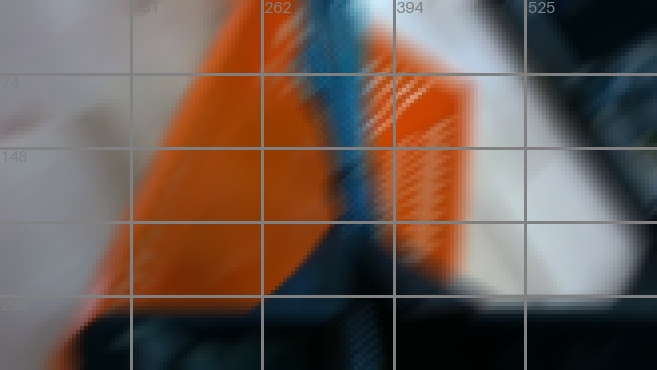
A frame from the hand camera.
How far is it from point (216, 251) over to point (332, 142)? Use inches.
About 2.9 in apart.

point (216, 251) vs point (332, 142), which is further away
Looks like point (216, 251).

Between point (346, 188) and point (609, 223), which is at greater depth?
Point (609, 223) is further.

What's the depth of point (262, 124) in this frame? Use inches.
Roughly 6.6 in from the viewpoint.

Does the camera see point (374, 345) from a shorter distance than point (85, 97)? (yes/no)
Yes.

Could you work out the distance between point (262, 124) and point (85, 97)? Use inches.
It's about 3.0 in.

